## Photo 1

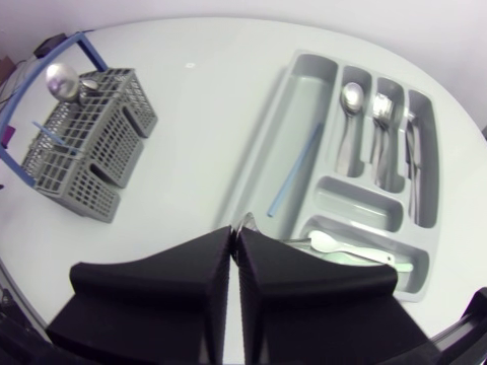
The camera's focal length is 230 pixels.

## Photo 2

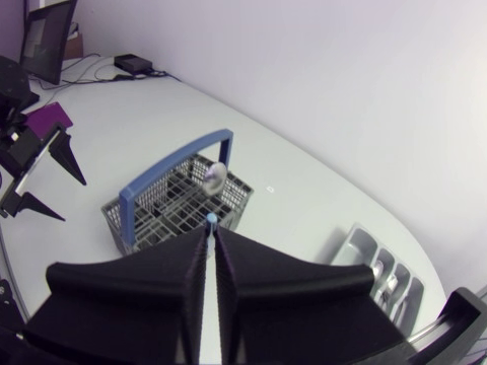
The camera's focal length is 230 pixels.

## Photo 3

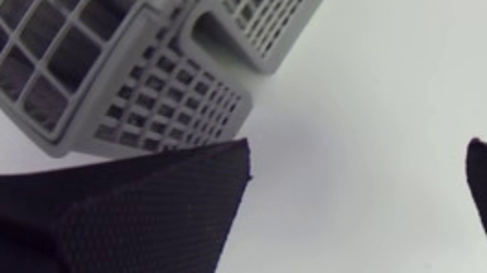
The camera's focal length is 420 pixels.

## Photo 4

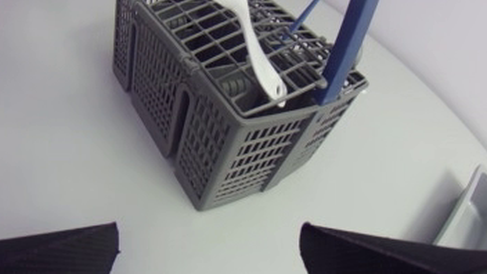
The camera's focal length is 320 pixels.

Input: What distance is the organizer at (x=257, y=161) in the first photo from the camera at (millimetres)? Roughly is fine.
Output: 298 mm
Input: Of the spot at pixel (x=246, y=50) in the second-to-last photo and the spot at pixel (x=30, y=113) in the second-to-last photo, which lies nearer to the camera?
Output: the spot at pixel (x=30, y=113) in the second-to-last photo
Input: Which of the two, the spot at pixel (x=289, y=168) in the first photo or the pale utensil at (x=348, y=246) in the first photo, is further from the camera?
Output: the spot at pixel (x=289, y=168) in the first photo
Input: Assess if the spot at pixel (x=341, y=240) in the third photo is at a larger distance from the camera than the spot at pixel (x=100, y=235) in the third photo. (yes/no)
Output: yes
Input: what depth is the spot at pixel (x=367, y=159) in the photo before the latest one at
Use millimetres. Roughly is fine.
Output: 201 mm
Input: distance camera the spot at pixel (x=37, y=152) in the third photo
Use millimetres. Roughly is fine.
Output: 266 mm
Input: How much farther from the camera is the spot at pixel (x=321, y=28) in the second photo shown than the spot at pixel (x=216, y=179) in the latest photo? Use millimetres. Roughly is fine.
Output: 335 mm
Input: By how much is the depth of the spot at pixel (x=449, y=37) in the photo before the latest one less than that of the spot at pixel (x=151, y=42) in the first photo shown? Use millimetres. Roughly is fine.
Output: 344 mm
